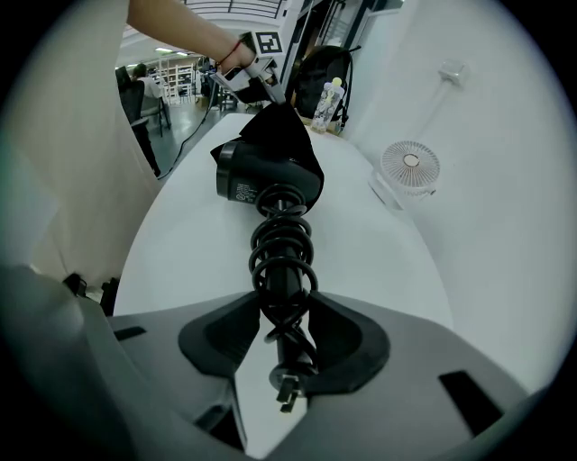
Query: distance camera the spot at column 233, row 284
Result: 5.0 inches
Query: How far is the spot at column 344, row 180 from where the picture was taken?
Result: 12.6 inches
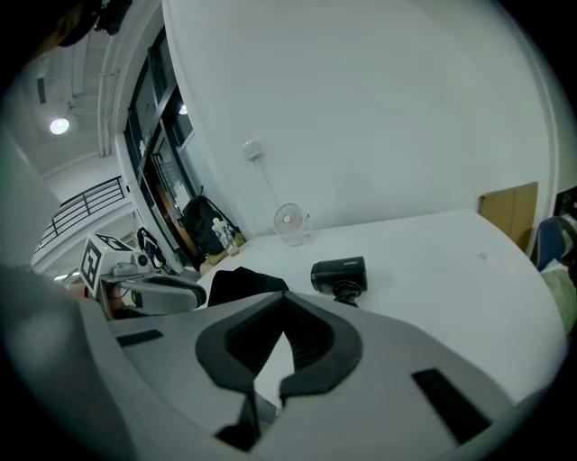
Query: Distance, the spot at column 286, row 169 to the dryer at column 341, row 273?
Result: 22.6 inches
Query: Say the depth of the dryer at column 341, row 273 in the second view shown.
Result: 10.2 inches
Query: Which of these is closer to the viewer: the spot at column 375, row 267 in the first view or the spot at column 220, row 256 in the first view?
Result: the spot at column 220, row 256 in the first view
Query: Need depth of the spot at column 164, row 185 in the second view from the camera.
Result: 71.6 inches
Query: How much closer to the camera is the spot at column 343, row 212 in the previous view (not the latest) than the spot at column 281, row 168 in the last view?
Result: 17.0 inches
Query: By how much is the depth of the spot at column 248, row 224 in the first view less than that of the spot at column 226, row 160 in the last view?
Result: 24.2 inches
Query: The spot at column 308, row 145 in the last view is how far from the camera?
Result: 22.2 inches
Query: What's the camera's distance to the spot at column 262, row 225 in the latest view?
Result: 35.8 inches
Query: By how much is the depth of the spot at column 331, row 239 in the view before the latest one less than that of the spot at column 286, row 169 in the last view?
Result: 18.5 inches
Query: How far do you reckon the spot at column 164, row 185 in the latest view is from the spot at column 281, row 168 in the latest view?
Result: 94.1 inches
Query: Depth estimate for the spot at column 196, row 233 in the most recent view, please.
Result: 30.6 inches
